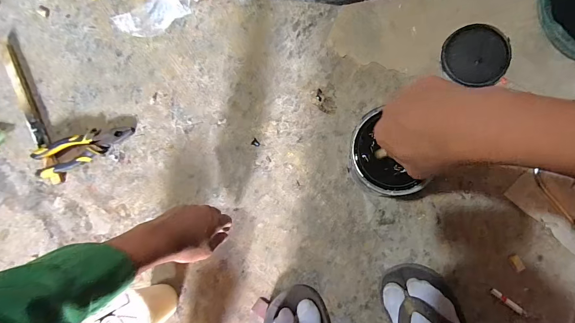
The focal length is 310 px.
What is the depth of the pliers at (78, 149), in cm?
54.4
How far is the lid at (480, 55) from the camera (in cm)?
49.0
